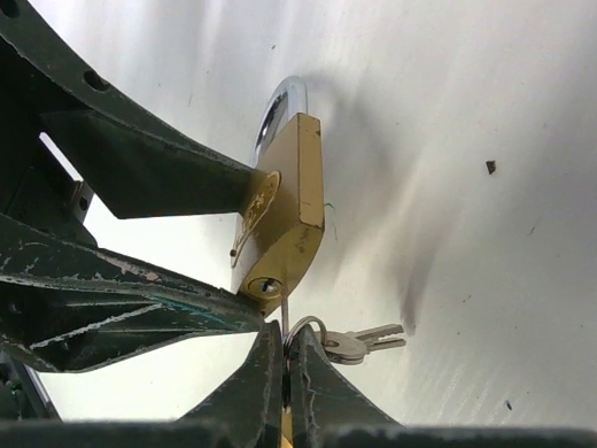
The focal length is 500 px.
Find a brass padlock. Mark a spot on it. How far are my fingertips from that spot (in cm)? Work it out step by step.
Where the fingertips would meet: at (288, 332), depth ≈ 15.0 cm
Brass padlock: at (280, 223), depth ≈ 15.3 cm
Ahead = object depth − fingertip depth = 15.3 − 15.0 = 0.3 cm
Right of the fingertips ≈ -0.2 cm
Down from the fingertips ≈ -3.3 cm
Straight-line distance = √(ahead² + right² + down²) = √(0.3² + (-0.2)² + (-3.3)²) = 3.3 cm
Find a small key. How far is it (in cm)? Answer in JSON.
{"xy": [348, 346], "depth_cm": 15.3}
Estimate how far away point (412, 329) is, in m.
0.18
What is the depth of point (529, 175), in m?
0.15
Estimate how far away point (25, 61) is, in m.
0.15
